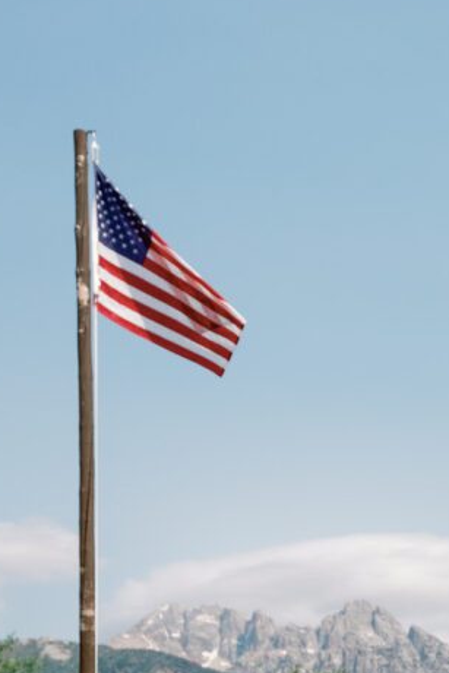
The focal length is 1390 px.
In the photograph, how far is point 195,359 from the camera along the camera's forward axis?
48.9 feet

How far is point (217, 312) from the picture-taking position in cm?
1509

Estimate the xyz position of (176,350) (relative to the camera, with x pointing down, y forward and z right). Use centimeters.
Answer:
(15, 1468, -50)

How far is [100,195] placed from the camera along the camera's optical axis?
14.1 metres

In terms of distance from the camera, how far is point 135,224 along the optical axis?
14251mm

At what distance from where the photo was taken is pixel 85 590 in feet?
41.9

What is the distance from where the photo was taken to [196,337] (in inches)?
585

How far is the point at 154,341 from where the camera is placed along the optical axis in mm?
14504

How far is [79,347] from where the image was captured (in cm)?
1360

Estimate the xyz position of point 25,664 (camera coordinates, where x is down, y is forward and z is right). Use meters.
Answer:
(11.75, 49.21, -7.15)

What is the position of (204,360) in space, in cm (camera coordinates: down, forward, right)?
(26, 1501, -22)

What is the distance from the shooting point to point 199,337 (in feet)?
48.8
